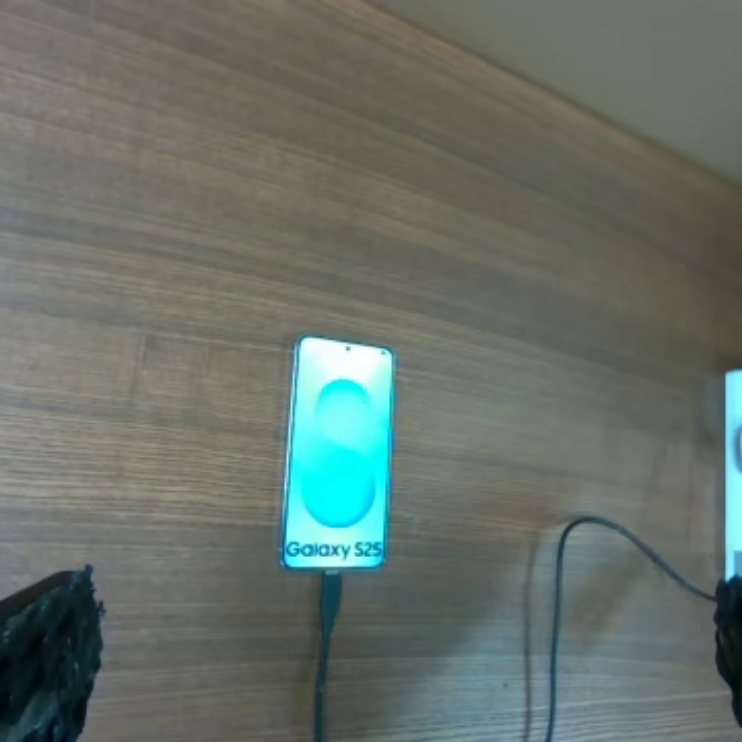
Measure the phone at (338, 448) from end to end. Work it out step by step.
Actual size ≈ 14.4 cm
Edge pixels: (332, 568), (345, 342)
Size in the image = √((345 - 332)² + (568 - 342)²) = 226 px
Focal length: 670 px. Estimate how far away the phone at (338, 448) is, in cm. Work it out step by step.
Distance = focal length × actual size / size in the image = 670 × 14.4 / 226 = 42.7 cm
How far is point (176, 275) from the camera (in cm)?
40.1
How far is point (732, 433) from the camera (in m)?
0.642
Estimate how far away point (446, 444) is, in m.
0.482
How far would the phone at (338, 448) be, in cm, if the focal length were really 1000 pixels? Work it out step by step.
Distance = focal length × actual size / size in the image = 1000 × 14.4 / 226 = 63.7 cm
